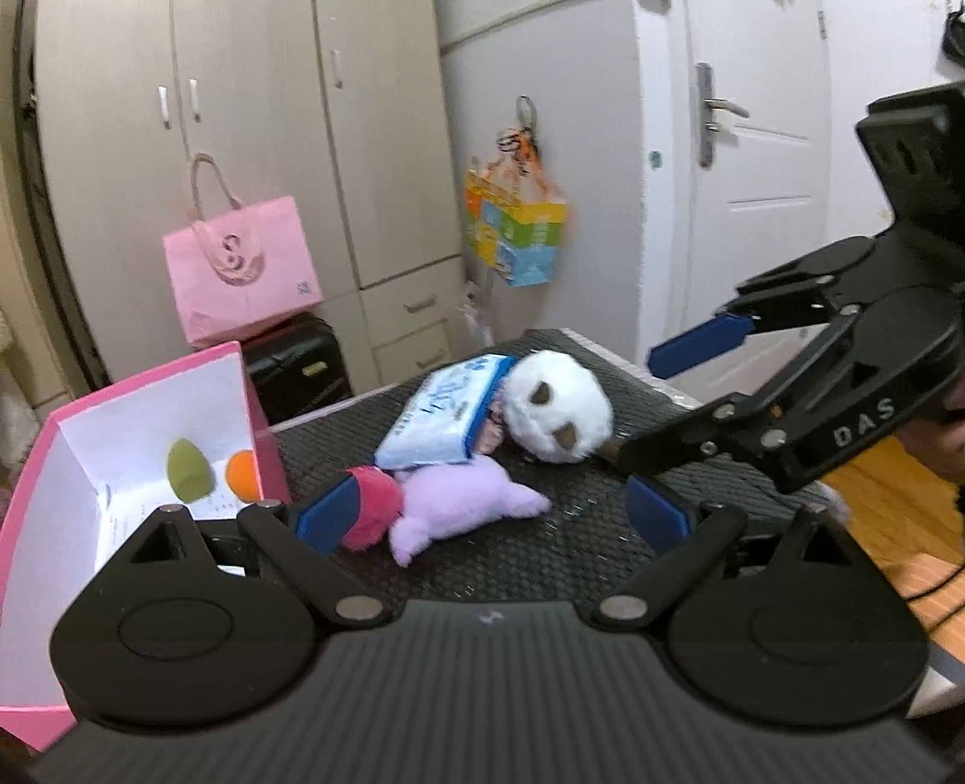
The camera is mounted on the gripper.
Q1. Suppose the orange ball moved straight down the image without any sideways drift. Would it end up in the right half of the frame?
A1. no

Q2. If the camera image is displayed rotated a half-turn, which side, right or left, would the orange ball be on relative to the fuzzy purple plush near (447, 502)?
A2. right

